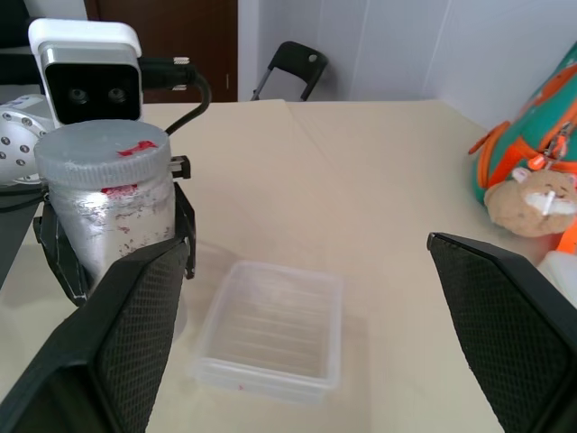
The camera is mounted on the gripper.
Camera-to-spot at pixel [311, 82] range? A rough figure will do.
About 125 centimeters
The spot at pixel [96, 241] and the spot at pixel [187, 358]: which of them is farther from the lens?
The spot at pixel [187, 358]
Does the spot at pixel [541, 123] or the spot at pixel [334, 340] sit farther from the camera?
The spot at pixel [541, 123]
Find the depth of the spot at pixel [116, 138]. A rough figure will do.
About 15 centimeters
